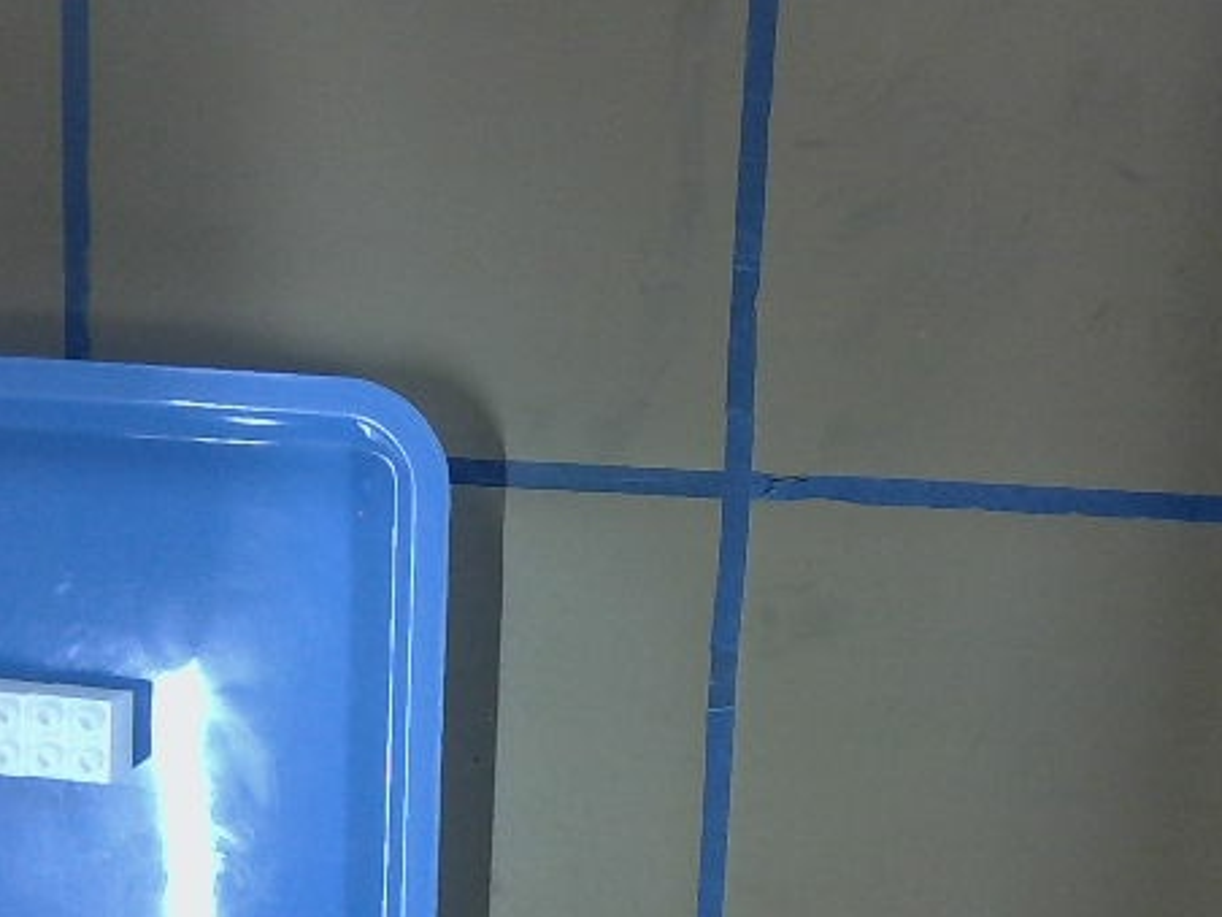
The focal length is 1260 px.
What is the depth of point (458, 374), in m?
0.46
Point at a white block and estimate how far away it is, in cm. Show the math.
Position in the image: (4, 726)
Endpoints: (33, 775), (41, 686)
Size in pixels = √((41 - 33)² + (775 - 686)²) = 89 px
Real size ≈ 3.4 cm
Distance from the camera = focal length × real size / size in pixels = 1260 × 3.4 / 89 = 48.1 cm
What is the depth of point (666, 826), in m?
0.48
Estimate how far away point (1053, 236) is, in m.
0.44
